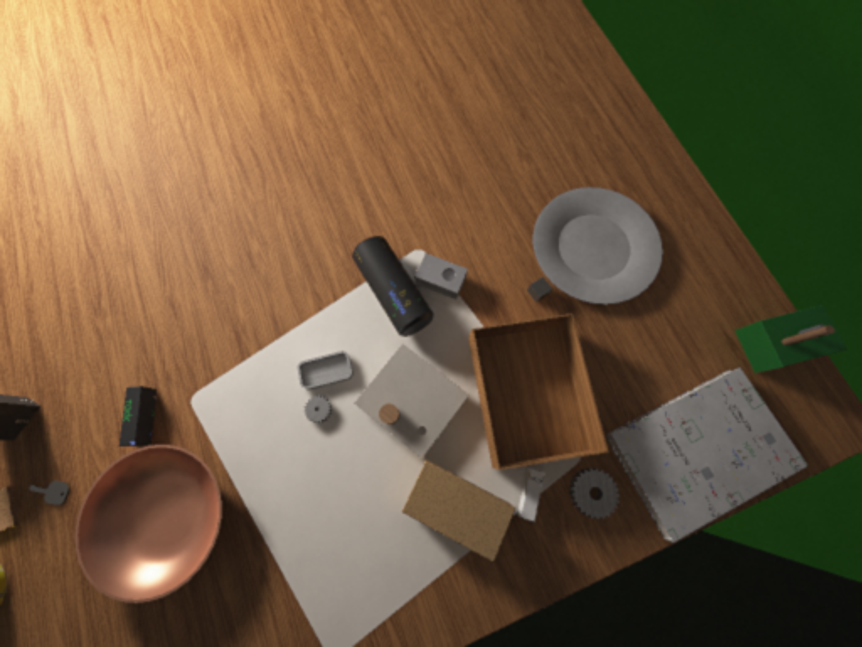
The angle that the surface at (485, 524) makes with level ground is 0 degrees.
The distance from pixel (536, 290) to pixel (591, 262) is 10 cm.
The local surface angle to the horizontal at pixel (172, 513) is 0 degrees.
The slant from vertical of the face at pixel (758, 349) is 0 degrees.
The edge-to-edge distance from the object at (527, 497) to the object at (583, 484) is 4 cm.
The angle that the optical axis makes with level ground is 74 degrees.
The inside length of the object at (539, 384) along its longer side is 16 cm.
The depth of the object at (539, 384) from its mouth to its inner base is 5 cm.
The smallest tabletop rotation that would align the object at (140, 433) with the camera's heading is 3 degrees.
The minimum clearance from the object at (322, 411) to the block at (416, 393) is 3 cm.
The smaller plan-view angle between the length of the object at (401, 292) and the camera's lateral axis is 59 degrees.
